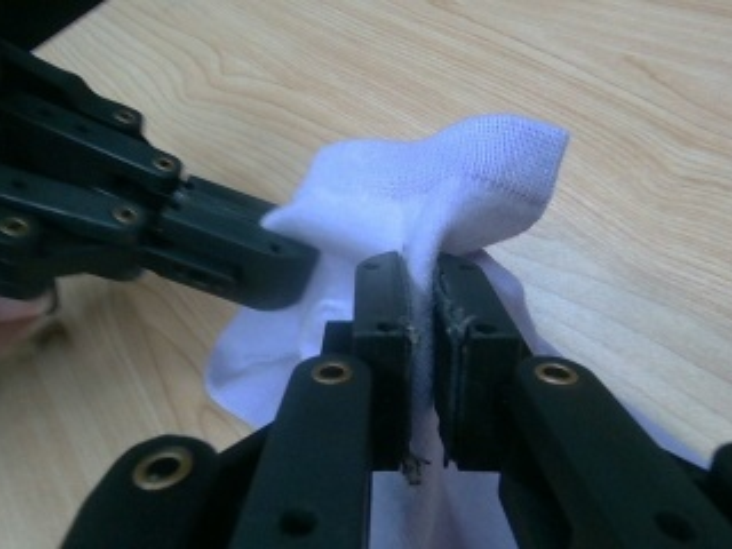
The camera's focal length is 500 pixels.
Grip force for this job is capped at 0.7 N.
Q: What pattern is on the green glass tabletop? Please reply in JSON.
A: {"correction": "The tabletop isn't green glass; it has a light wood look.", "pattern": "wood grain"}
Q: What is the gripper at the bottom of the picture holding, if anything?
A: It is pinching a pale, whitish-lavender piece of fabric that looks like a sock.
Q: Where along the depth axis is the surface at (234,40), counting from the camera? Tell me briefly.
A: Along the camera's viewing axis, the surface at (234,40) is 31.5 cm out.
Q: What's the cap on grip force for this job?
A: 0.7 N
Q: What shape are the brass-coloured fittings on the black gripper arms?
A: Round, like small rings
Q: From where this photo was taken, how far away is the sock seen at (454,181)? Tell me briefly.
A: Relative to the camera, the sock seen at (454,181) sits at a depth of 9.4 cm.
